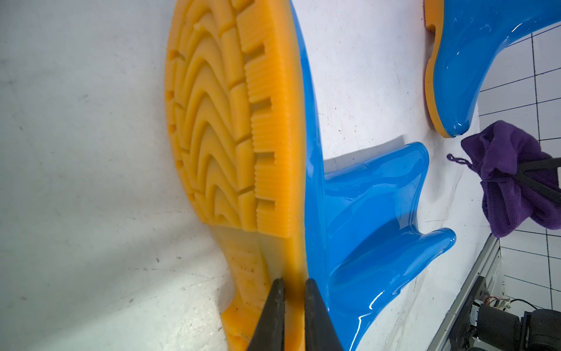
Hand cam up/down from the gripper's centerline for the rubber boot near (474,27)	Up
lateral move to align with the rubber boot near (474,27)	Right by 262 mm
lateral correction for the purple cloth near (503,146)	Right by 285 mm
remaining stroke from fingertips to the purple cloth	184 mm
fingertips to the rubber boot near (474,27) along approach axis	270 mm
